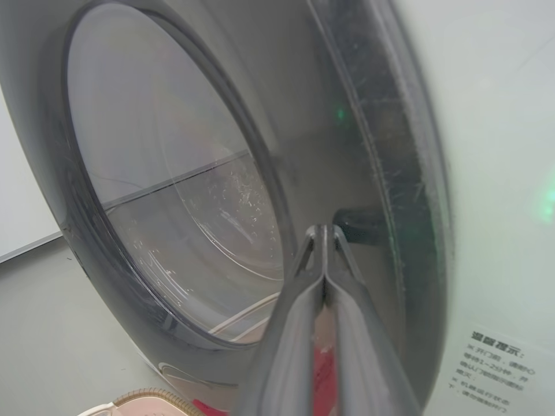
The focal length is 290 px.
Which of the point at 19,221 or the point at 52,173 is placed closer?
the point at 52,173

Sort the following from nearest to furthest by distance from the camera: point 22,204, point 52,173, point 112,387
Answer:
point 52,173 → point 112,387 → point 22,204

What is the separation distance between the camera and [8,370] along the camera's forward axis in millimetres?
625

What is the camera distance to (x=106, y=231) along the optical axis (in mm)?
353

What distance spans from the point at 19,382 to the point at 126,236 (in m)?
0.536

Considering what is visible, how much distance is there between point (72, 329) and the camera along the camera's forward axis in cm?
72.7

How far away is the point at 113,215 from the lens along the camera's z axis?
0.356 meters

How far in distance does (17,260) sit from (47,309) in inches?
14.42

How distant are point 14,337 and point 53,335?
96 millimetres

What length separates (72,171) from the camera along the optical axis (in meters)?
0.332

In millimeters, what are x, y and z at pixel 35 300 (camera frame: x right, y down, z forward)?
(-670, 259, 835)

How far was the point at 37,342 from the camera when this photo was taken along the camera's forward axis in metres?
0.695

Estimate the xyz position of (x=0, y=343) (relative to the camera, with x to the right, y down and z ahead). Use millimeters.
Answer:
(-654, 321, 698)

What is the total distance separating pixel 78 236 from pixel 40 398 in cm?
46.2

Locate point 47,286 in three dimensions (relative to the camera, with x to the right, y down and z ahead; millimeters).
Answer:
(-673, 231, 888)

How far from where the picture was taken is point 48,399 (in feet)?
1.833

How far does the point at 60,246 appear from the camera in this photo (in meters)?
1.093

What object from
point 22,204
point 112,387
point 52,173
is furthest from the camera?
point 22,204

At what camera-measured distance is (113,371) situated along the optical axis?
608 mm

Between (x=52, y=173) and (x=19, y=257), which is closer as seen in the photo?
(x=52, y=173)

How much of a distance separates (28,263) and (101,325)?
493 millimetres

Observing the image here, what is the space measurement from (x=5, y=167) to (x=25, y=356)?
21.31 inches
